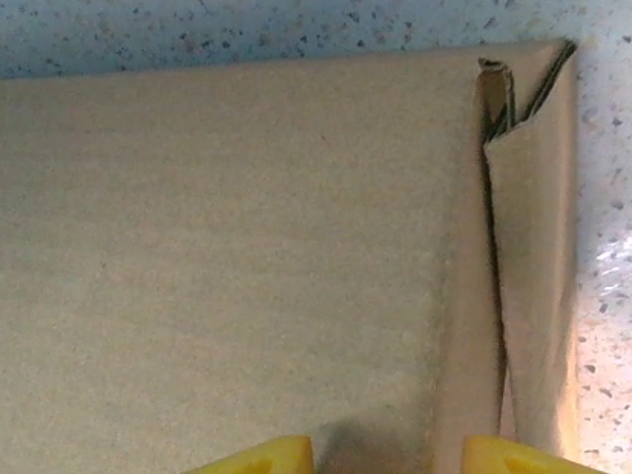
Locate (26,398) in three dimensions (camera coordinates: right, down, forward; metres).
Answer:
(-0.061, 0.034, 0.133)

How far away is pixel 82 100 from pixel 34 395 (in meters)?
0.07

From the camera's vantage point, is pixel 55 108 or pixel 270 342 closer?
pixel 270 342

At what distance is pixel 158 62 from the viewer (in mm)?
199

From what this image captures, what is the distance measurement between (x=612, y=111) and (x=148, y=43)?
0.14 metres

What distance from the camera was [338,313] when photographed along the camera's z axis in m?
0.10

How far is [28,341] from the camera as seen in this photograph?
5.41 inches

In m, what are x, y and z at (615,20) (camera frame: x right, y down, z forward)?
(0.066, -0.048, 0.126)

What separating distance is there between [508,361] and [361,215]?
1.84 inches

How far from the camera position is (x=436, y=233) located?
9.7 cm

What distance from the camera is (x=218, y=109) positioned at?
0.13 m

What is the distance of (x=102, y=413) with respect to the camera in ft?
0.40

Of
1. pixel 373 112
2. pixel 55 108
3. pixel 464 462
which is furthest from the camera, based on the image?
pixel 55 108

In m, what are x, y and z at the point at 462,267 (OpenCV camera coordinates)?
(0.025, 0.005, 0.099)

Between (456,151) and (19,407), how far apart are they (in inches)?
4.18

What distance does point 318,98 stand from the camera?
119 millimetres

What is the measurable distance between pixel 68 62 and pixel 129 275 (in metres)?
0.12

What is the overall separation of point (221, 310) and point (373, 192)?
35mm

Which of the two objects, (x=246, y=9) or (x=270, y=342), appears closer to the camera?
(x=270, y=342)

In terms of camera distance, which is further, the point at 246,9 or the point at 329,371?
the point at 246,9

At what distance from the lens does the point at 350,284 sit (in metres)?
0.10

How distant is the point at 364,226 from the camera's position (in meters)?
0.10

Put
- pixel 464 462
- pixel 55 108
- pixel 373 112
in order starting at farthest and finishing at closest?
1. pixel 55 108
2. pixel 373 112
3. pixel 464 462
